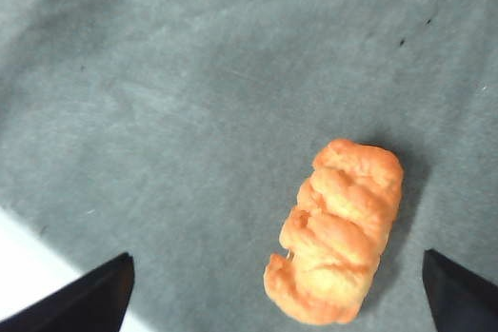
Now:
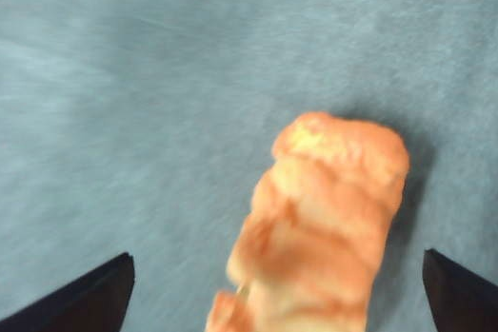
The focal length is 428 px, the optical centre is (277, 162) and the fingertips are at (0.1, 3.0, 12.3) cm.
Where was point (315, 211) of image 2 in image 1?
[336, 203]
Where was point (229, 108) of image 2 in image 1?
[287, 135]
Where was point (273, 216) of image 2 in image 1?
[310, 206]
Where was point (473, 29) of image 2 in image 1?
[463, 83]
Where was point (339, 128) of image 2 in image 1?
[355, 150]
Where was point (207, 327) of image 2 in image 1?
[264, 276]
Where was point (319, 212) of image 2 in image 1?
[338, 203]
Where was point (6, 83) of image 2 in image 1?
[136, 114]
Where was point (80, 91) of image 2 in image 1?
[186, 121]
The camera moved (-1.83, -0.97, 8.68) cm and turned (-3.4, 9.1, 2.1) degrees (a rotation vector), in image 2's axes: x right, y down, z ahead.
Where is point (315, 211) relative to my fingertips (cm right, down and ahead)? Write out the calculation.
In image 1: (336, 203)
Lens distortion: small
With the camera's turn undone = (336, 203) rotated by (3.4, -9.1, -2.1) degrees = (269, 176)
Parallax in x = 269 - 315 = -46 px
Pixels from centre = 269 - 277 = -8 px
Depth = (focal length * move right - pixels from centre * move ahead) / parallax = (428 * (-1.83) - (-8) * 8.68) / (-46) = (-783.24 - (-69.44)) / (-46) = -713.8 / (-46) = 15.5 cm
Right of the camera = (x - centre x) * depth / focal length = (315 - 277) * 15.5 / 428 = 1.4 cm
Down from the camera = (y - centre y) * depth / focal length = (211 - 162) * 15.5 / 428 = 1.8 cm
From the fingertips = (right, down, depth) - fingertips = (1.4, 1.8, 15.5) - (0.1, 3.0, 12.3) = (1.3, -1.2, 3.2) cm
If I closed now, would that point be between the fingertips? no
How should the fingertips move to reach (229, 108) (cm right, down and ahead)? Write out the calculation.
In image 1: (287, 135)
Lens distortion: small
With the camera's turn undone = (287, 135) rotated by (3.4, -9.1, -2.1) degrees = (217, 110)
Parallax in x = 217 - 229 = -12 px
Pixels from centre = 217 - 277 = -60 px
Depth = (focal length * move right - pixels from centre * move ahead) / parallax = (428 * (-1.83) - (-60) * 8.68) / (-12) = (-783.24 - (-520.8)) / (-12) = -262.44 / (-12) = 21.9 cm
Right of the camera = (x - centre x) * depth / focal length = (229 - 277) * 21.9 / 428 = -2.5 cm
Down from the camera = (y - centre y) * depth / focal length = (108 - 162) * 21.9 / 428 = -2.8 cm
From the fingertips = (right, down, depth) - fingertips = (-2.5, -2.8, 21.9) - (0.1, 3.0, 12.3) = (-2.6, -5.8, 9.6) cm
If I closed now, would that point be between the fingertips? no
